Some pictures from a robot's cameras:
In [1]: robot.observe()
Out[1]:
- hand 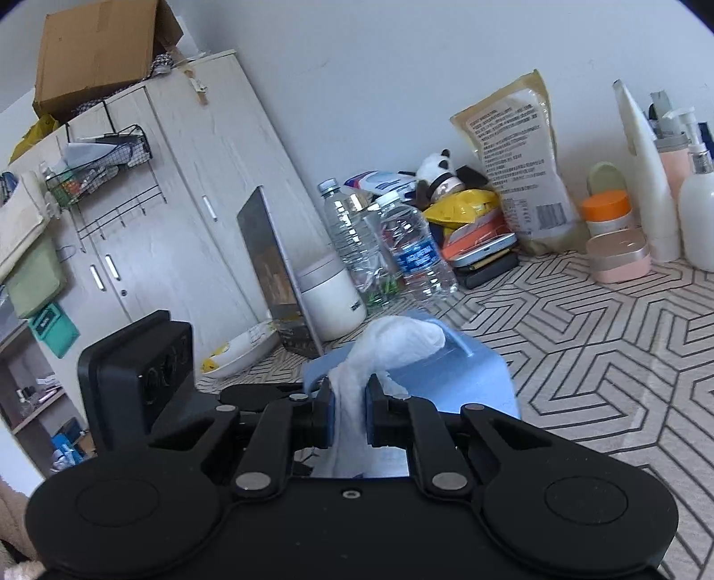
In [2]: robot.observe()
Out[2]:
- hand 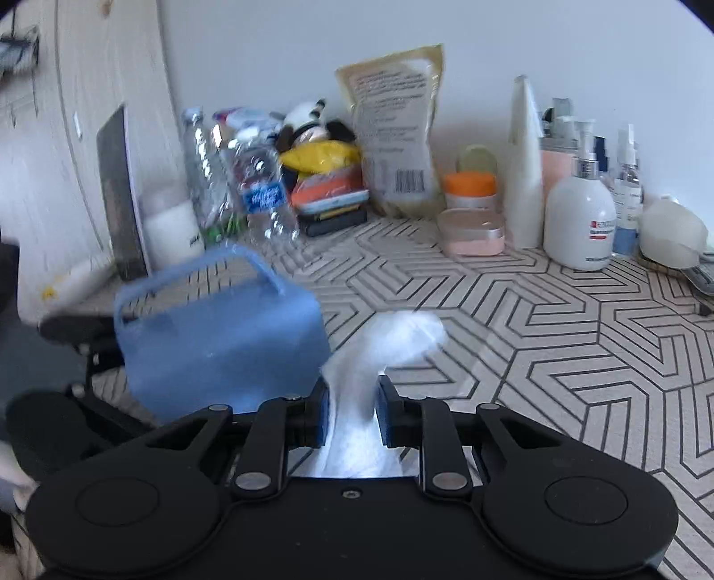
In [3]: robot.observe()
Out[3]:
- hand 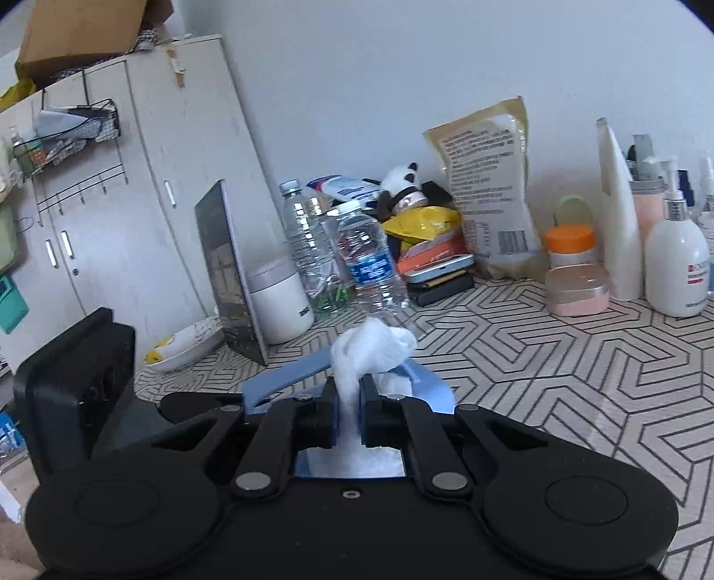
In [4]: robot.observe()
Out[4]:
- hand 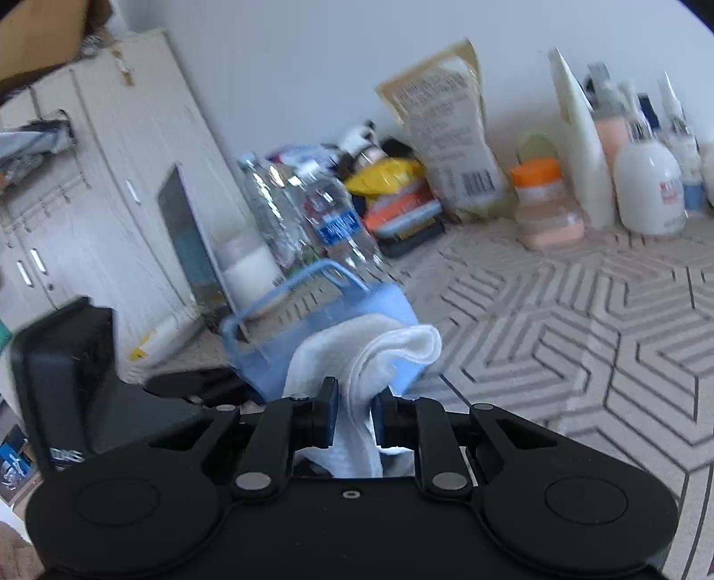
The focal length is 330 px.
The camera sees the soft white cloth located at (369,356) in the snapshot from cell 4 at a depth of 12.7 centimetres.
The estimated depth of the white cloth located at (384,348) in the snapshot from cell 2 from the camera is 13.2 centimetres.
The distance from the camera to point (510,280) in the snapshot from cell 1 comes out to 38.0 centimetres.
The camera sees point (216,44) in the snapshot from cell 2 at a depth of 60.9 centimetres.
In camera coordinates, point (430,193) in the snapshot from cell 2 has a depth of 39.1 centimetres.
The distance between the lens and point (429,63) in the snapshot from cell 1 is 49.2 centimetres.
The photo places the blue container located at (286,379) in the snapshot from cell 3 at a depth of 16.4 centimetres.
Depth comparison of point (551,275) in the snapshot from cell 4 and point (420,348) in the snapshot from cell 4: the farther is point (551,275) in the snapshot from cell 4.
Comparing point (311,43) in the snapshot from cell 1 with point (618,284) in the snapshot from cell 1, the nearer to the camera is point (618,284) in the snapshot from cell 1.
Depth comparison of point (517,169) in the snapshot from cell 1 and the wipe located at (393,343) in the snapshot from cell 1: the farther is point (517,169) in the snapshot from cell 1.
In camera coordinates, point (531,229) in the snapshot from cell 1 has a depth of 37.9 centimetres.
